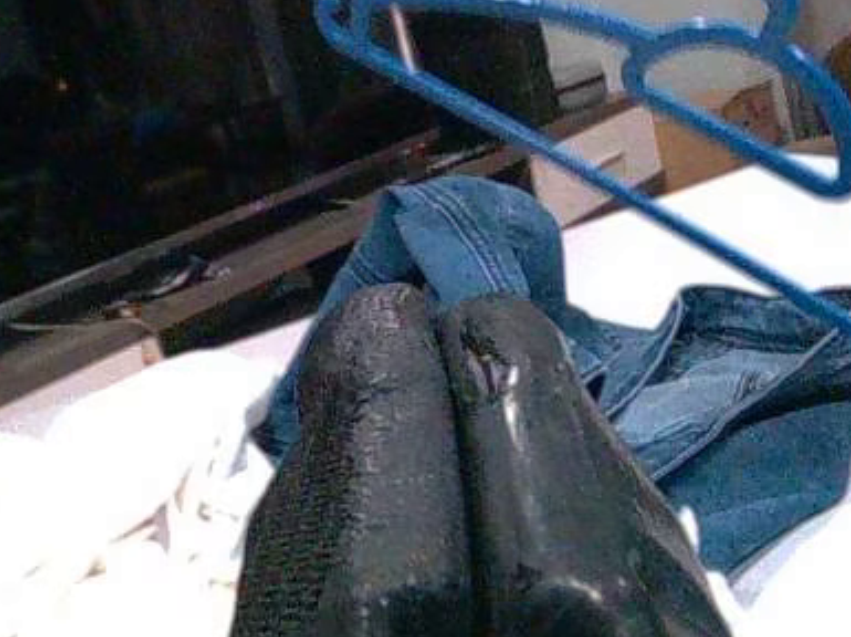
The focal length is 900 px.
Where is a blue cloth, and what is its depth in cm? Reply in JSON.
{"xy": [743, 403], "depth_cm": 35.8}
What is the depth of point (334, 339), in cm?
8.3
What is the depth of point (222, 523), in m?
0.364
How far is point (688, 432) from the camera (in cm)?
36.0
